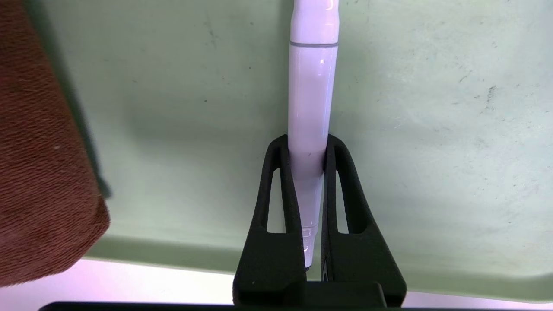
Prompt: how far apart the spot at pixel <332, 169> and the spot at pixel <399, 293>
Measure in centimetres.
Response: My estimate is 4.4 centimetres.

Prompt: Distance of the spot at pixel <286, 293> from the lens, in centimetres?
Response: That's 6.0 centimetres.

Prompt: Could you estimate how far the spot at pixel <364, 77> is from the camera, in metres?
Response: 0.108 metres from the camera.

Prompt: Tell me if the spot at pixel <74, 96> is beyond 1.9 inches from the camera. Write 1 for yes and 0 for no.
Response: 1

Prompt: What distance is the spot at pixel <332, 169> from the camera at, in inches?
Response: The spot at pixel <332, 169> sits about 3.8 inches away.

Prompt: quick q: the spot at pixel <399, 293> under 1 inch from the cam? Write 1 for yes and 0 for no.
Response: 0

